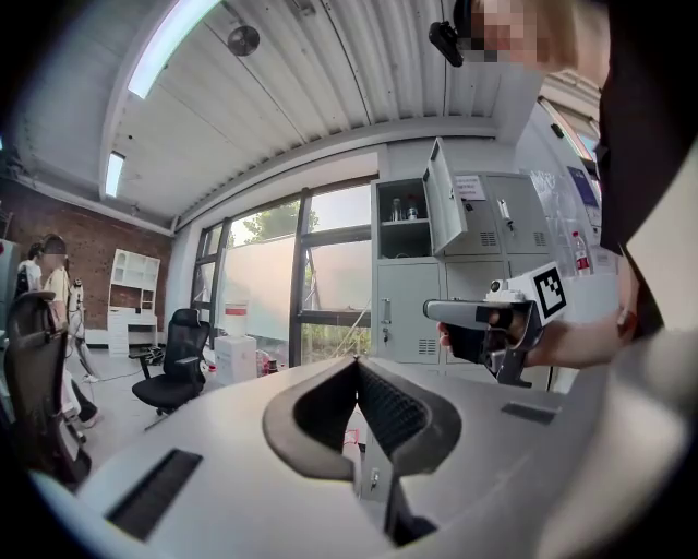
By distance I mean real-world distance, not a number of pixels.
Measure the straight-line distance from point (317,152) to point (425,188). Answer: Looks like 1322 mm.
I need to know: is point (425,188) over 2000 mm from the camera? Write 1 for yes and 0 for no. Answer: 0
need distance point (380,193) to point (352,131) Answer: They're about 1106 mm apart.
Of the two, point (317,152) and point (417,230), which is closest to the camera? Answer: Looks like point (417,230).
